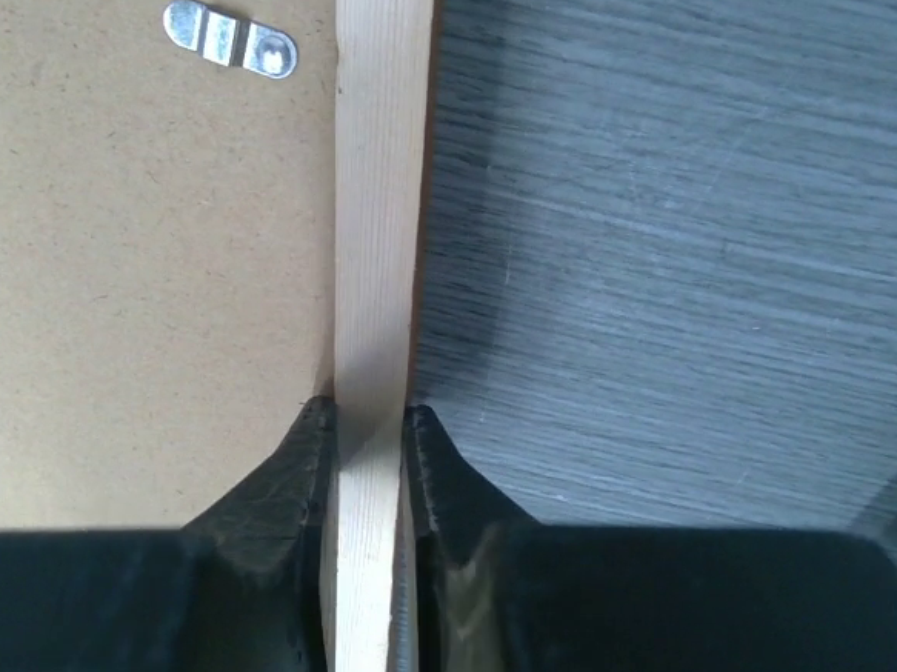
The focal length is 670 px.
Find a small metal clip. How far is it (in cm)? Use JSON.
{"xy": [248, 45], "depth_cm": 11.5}
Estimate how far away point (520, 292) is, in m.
0.139
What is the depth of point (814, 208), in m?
0.122
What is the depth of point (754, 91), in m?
0.114
